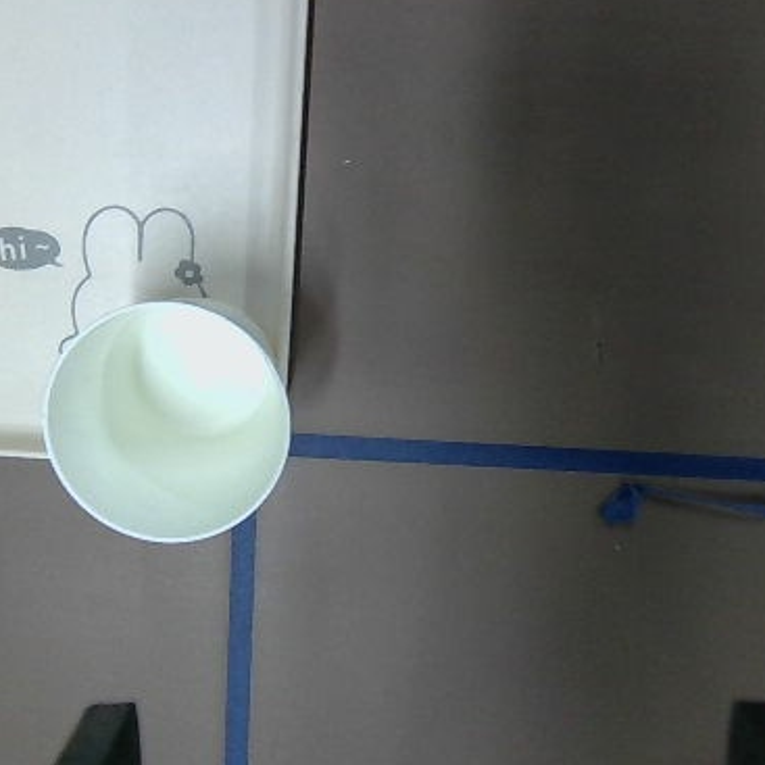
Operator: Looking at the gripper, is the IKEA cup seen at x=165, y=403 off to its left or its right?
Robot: left
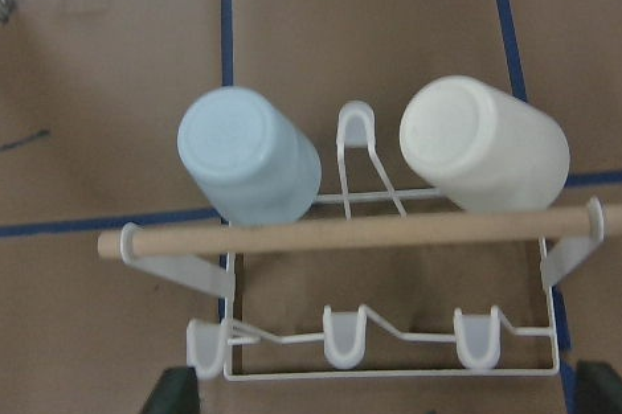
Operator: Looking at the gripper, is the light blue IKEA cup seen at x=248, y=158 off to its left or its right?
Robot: left
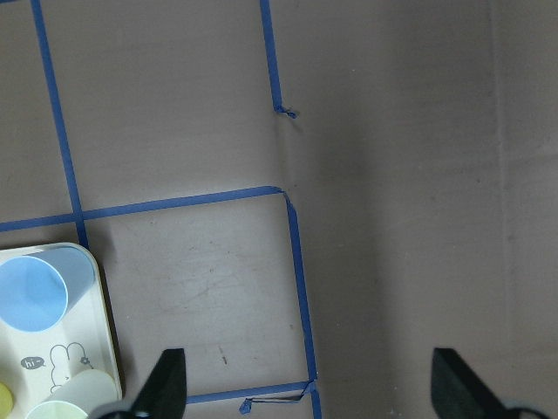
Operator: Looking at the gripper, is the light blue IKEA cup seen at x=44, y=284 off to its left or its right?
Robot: left
